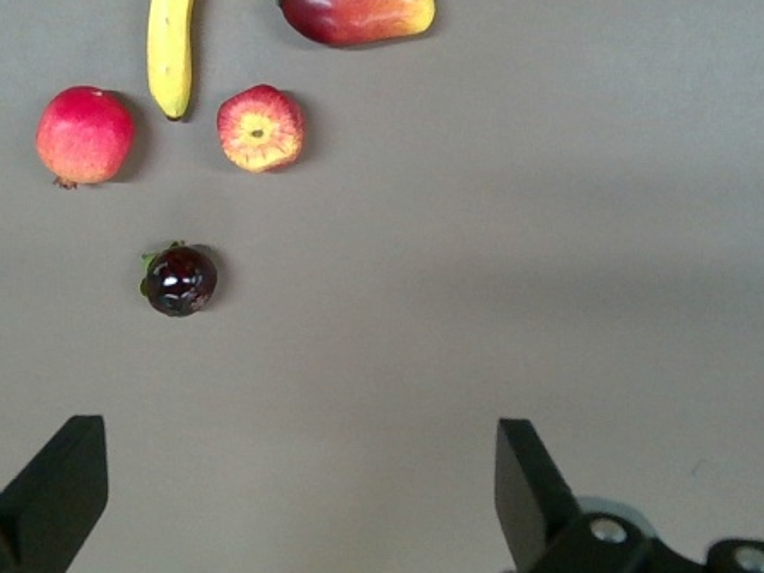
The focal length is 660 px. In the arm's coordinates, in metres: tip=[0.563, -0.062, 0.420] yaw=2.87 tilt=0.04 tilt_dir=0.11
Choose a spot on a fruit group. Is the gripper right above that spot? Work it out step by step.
Fruit group: pixel (354, 2)
Going straight down, the gripper lands at: (350, 222)
Error right in the image ~ 0.009 m
Error up in the image ~ 0.178 m
Image right, in the arm's axes = (cos(yaw), sin(yaw)) = (cos(2.87), sin(2.87)) = (-0.963, 0.268)
Image up, in the arm's axes = (-sin(yaw), cos(yaw)) = (-0.268, -0.963)
Move = error right * image right + error up * image up = 0.009 * (-0.963, 0.268) + 0.178 * (-0.268, -0.963) = (-0.056, -0.169) m
Goal = tip + move = (0.563, -0.062) + (-0.056, -0.169) = (0.507, -0.231) m
Length of the move = sqrt((-0.056)**2 + (-0.169)**2) = 0.178 m
Lined up (within 0.02 m)? 0.178 >= 0.02, so no
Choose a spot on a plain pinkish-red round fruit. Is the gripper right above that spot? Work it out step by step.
Plain pinkish-red round fruit: pixel (84, 130)
Going straight down, the gripper lands at: (350, 222)
Error right in the image ~ -0.205 m
Error up in the image ~ 0.085 m
Image right, in the arm's axes = (cos(yaw), sin(yaw)) = (cos(2.87), sin(2.87)) = (-0.963, 0.268)
Image up, in the arm's axes = (-sin(yaw), cos(yaw)) = (-0.268, -0.963)
Move = error right * image right + error up * image up = -0.205 * (-0.963, 0.268) + 0.085 * (-0.268, -0.963) = (0.175, -0.137) m
Goal = tip + move = (0.563, -0.062) + (0.175, -0.137) = (0.738, -0.199) m
Length of the move = sqrt(0.175**2 + (-0.137)**2) = 0.222 m
Lined up (within 0.02 m)? 0.222 >= 0.02, so no
